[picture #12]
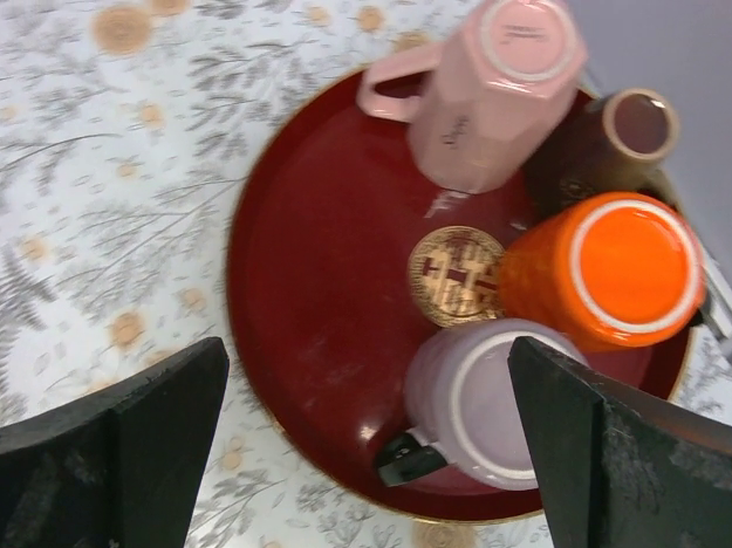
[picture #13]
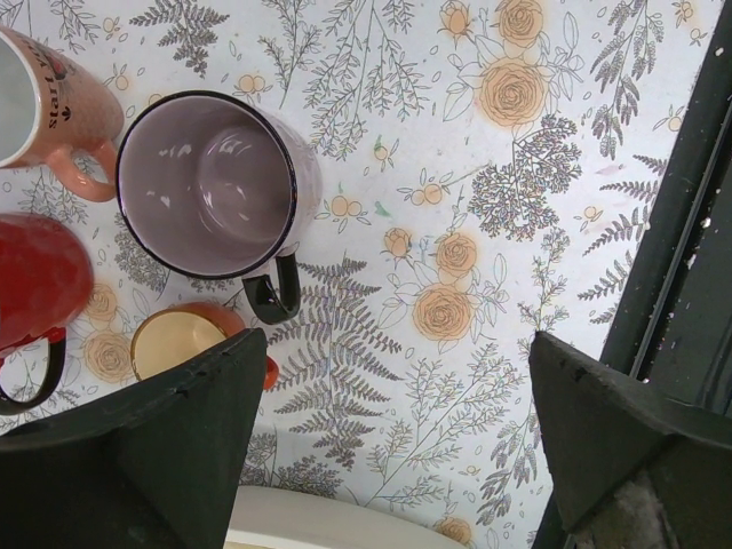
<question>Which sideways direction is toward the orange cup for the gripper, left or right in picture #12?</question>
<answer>right</answer>
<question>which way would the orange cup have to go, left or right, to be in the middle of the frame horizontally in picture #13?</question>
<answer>right</answer>
